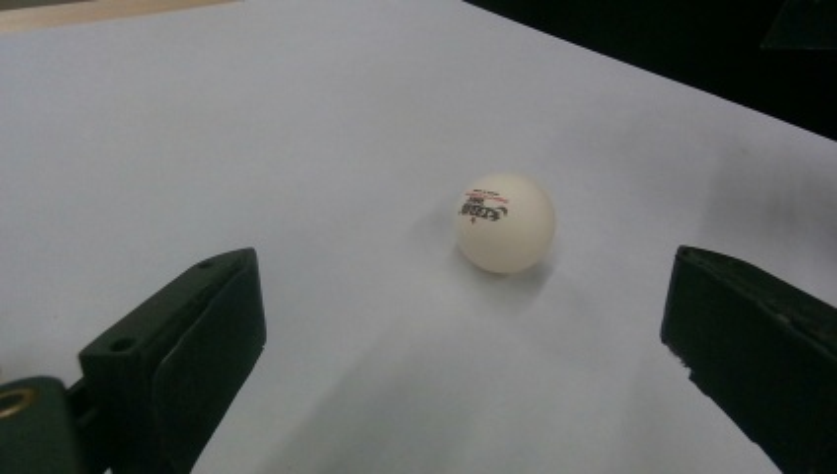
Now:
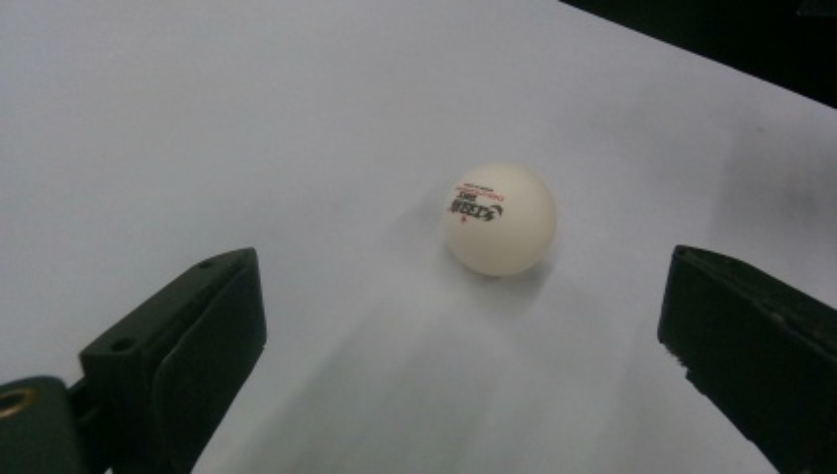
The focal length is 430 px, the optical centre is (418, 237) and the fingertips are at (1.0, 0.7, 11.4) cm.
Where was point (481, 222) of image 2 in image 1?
[488, 222]
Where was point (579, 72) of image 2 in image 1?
[575, 98]
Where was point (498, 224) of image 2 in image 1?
[503, 223]
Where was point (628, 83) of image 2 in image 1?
[621, 109]
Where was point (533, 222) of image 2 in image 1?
[536, 223]
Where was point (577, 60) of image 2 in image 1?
[573, 88]
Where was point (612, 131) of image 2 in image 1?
[606, 150]
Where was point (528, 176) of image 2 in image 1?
[529, 183]
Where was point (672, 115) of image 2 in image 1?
[661, 137]
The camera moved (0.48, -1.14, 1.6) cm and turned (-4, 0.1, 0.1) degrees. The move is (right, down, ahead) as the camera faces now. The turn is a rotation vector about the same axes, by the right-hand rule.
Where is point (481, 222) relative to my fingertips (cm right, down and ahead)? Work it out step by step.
Same point in image 1: (488, 222)
Lens distortion: small
Corrected for the turn = (488, 222) rotated by (4, -0.1, -0.1) degrees = (488, 192)
Shift in y = 192 - 222 = -30 px
Pixels from centre = 192 - 237 = -45 px
Depth = (focal length * move down - pixels from centre * move ahead) / shift = (430 * (-1.14) - (-45) * 1.6) / (-30) = (-490.2 - (-72)) / (-30) = -418.2 / (-30) = 13.9 cm
Right of the camera = (x - centre x) * depth / focal length = (481 - 418) * 13.9 / 430 = 2.0 cm
Down from the camera = (y - centre y) * depth / focal length = (222 - 237) * 13.9 / 430 = -0.5 cm
From the fingertips = (right, down, depth) - fingertips = (2.0, -0.5, 13.9) - (1.0, 0.7, 11.4) = (1.0, -1.2, 2.5) cm
Would closing now pinch that exact spot? no
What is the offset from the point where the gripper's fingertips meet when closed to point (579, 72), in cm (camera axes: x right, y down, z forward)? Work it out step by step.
Same point in image 1: (575, 98)
Lens distortion: small
Corrected for the turn = (575, 98) rotated by (4, -0.1, -0.1) degrees = (578, 64)
Shift in y = 64 - 72 = -8 px, too small to triangulate
Depth by eye ~ 28.9 cm
Right of the camera = (x - centre x) * depth / focal length = (579 - 418) * 28.9 / 430 = 10.8 cm
Down from the camera = (y - centre y) * depth / focal length = (72 - 237) * 28.9 / 430 = -11.1 cm
From the fingertips = (right, down, depth) - fingertips = (10.8, -11.1, 28.9) - (1.0, 0.7, 11.4) = (9.8, -11.8, 17.5) cm
Would closing now pinch that exact spot? no
